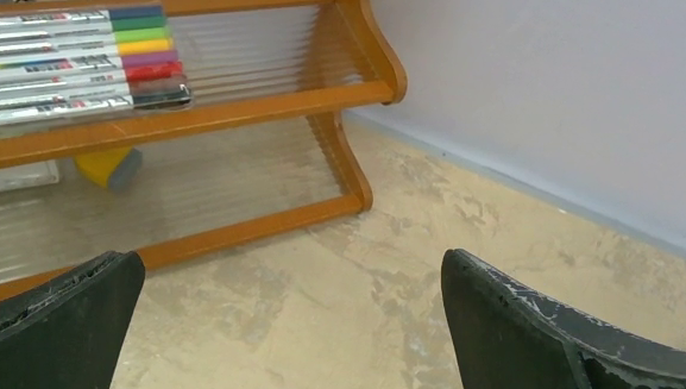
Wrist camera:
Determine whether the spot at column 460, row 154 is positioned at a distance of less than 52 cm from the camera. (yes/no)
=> No.
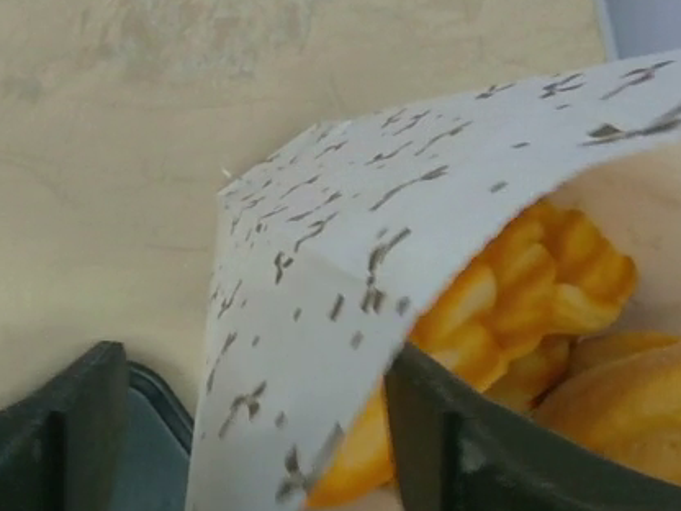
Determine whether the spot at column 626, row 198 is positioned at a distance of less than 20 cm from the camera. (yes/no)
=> No.
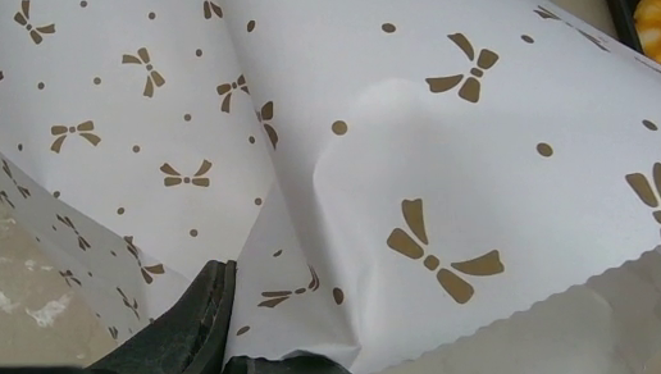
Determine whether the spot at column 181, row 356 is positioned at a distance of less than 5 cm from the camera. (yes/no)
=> No.
